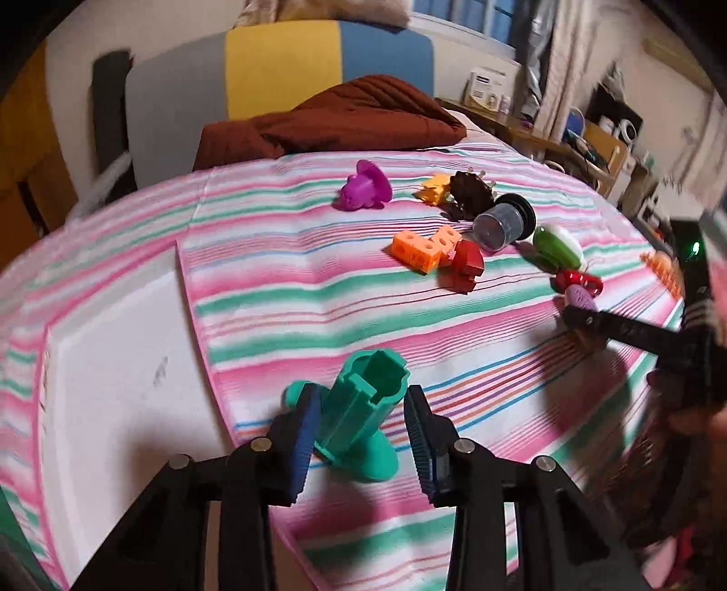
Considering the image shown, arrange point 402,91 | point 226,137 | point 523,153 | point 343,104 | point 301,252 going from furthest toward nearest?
point 523,153, point 343,104, point 402,91, point 226,137, point 301,252

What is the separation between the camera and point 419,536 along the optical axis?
0.382ft

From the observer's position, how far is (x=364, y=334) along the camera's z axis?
19.2 centimetres

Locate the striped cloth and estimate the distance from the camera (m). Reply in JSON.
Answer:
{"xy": [319, 290], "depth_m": 0.219}

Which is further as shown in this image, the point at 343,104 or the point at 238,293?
the point at 343,104

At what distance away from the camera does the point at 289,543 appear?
10.0 centimetres

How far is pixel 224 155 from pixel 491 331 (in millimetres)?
455

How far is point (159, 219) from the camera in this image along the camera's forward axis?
10.74 inches

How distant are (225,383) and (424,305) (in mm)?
152

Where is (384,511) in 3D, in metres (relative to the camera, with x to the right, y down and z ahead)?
(0.013, 0.105, 0.125)

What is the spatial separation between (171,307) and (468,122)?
849 mm

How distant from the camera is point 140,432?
0.426 feet

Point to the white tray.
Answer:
(123,385)

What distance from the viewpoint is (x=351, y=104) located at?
499 mm

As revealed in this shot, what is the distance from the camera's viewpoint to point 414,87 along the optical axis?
1.498 ft

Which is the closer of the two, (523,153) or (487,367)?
(487,367)

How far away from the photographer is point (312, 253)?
0.244 metres

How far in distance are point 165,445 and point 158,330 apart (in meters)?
0.094

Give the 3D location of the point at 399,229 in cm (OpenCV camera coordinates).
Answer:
(3.9, -8.9, 27.0)
